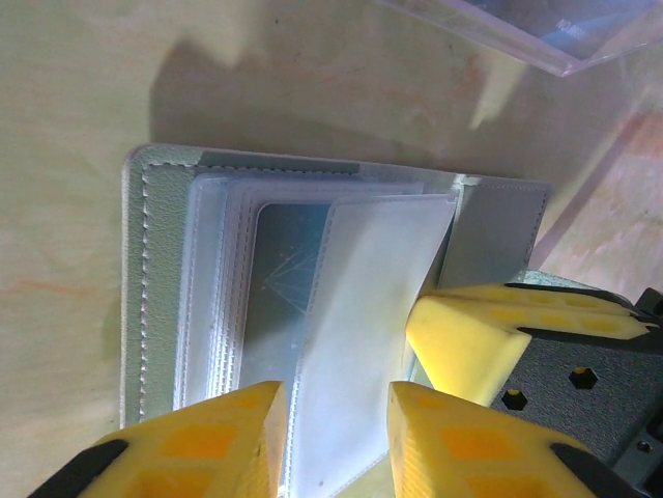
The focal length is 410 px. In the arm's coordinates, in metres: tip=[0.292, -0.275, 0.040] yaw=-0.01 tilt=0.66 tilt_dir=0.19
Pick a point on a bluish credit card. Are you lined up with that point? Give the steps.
Bluish credit card: pixel (282, 275)
Going straight down, the gripper lands at: (302, 346)
Gap right in the image: about -0.006 m
Gap up in the image: about 0.022 m
Image right, in the arm's axes = (cos(yaw), sin(yaw)) = (cos(-0.01), sin(-0.01)) = (1.000, -0.010)
Image up, in the arm's axes = (-sin(yaw), cos(yaw)) = (0.010, 1.000)
Move = gap right * image right + gap up * image up = -0.006 * (1.000, -0.010) + 0.022 * (0.010, 1.000) = (-0.006, 0.022) m
New position = tip + move = (0.292, -0.275) + (-0.006, 0.022) = (0.286, -0.253) m
Distance to move = sqrt((-0.006)^2 + 0.022^2) = 0.023 m
Lined up (within 0.02 m)? 0.023 >= 0.02, so no
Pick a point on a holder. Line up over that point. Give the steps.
Holder: pixel (155, 259)
Going straight down, the gripper lands at: (302, 346)
Gap right in the image: about -0.031 m
Gap up in the image: about 0.031 m
Image right, in the arm's axes = (cos(yaw), sin(yaw)) = (cos(-0.01), sin(-0.01)) = (1.000, -0.010)
Image up, in the arm's axes = (-sin(yaw), cos(yaw)) = (0.010, 1.000)
Move = gap right * image right + gap up * image up = -0.031 * (1.000, -0.010) + 0.031 * (0.010, 1.000) = (-0.031, 0.031) m
New position = tip + move = (0.292, -0.275) + (-0.031, 0.031) = (0.261, -0.244) m
Distance to move = sqrt((-0.031)^2 + 0.031^2) = 0.044 m
Already lined up (within 0.02 m)? 0.044 >= 0.02, so no
